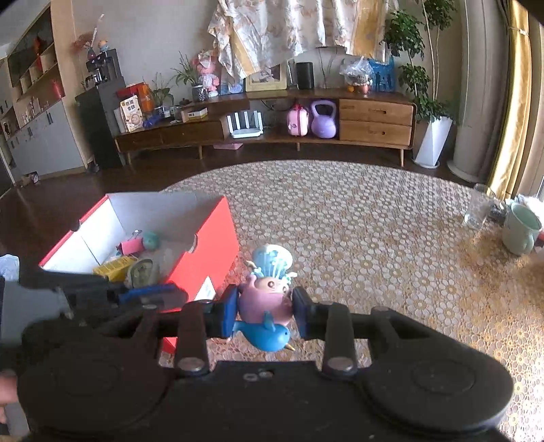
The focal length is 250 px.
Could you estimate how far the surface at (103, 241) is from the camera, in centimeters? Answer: 43.9cm
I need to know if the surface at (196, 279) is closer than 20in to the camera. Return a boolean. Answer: true
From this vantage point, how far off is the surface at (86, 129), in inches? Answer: 78.9in
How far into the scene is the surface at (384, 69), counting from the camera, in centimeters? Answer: 140.8cm
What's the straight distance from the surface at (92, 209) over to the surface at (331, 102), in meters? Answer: 1.541m
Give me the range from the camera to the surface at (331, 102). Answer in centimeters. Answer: 147.7cm
